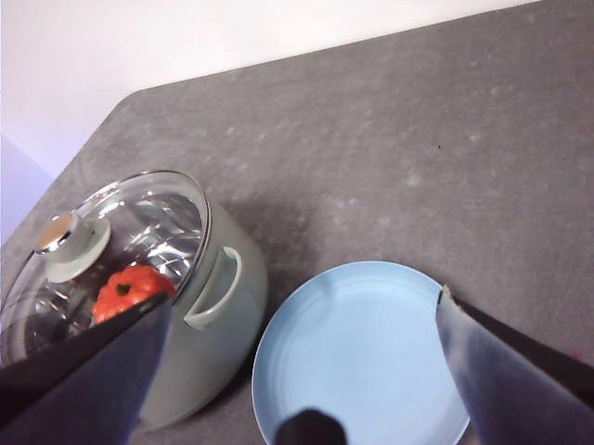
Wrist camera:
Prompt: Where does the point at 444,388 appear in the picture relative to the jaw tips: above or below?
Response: below

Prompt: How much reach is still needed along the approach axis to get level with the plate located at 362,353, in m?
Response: about 0.199 metres

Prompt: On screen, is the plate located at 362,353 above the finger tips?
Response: no

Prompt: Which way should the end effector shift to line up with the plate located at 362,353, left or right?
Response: right

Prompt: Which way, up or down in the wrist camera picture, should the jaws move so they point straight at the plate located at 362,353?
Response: down

